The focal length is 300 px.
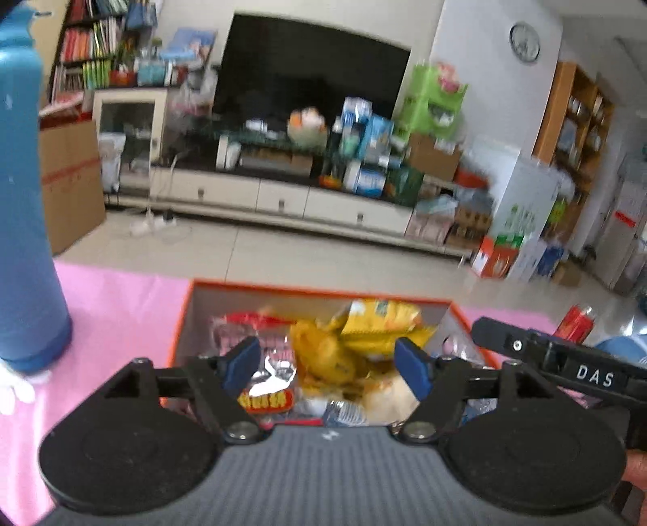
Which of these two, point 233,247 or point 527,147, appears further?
point 527,147

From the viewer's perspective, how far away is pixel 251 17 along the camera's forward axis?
1.165 meters

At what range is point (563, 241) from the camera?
220.9 centimetres

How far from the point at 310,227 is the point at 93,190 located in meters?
1.135

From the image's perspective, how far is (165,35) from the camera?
4.264 ft

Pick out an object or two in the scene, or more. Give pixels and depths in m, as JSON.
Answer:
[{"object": "orange-rimmed box", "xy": [183, 320], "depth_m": 0.220}, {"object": "pink mat", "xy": [121, 295], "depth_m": 0.342}]

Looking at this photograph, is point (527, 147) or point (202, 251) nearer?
point (202, 251)

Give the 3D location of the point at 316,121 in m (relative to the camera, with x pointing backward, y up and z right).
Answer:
(-1.316, 0.703, -0.077)

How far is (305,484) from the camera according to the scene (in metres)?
0.046

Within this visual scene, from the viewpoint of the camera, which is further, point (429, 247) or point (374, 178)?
point (429, 247)

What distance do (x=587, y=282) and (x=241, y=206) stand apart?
357.5cm

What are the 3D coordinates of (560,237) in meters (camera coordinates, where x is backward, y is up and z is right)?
(-2.098, 0.279, 2.017)

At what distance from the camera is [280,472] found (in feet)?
0.159

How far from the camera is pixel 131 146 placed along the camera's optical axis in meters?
1.275

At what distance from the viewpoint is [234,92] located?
1.395m

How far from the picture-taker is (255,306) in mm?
285

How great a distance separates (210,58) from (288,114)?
2.454 ft

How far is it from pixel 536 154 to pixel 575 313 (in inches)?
93.20
